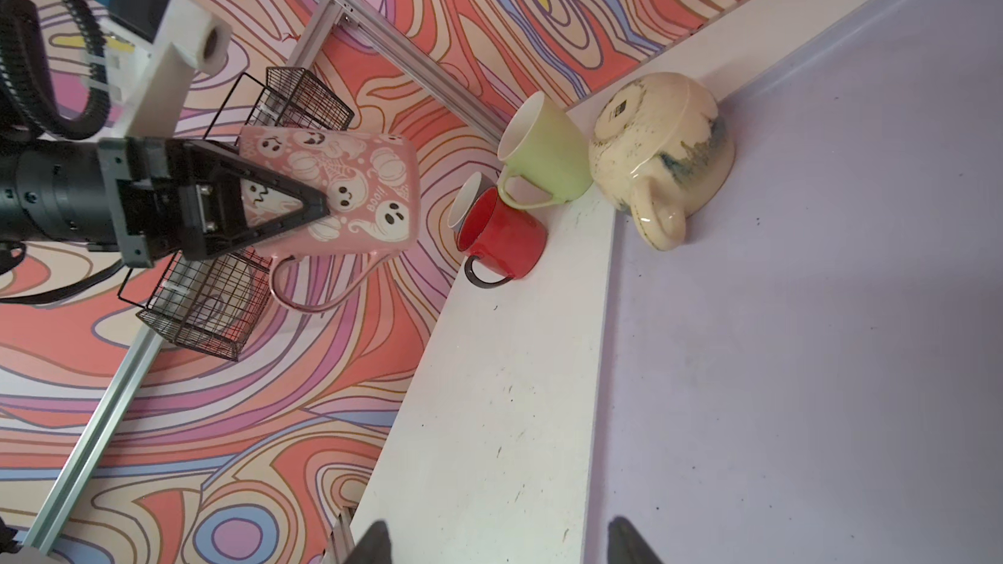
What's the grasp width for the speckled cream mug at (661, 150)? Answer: 10.7 cm
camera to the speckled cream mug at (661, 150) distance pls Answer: 28.9 cm
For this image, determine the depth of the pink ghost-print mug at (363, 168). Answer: 28.8 cm
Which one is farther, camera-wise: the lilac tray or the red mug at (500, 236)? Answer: the red mug
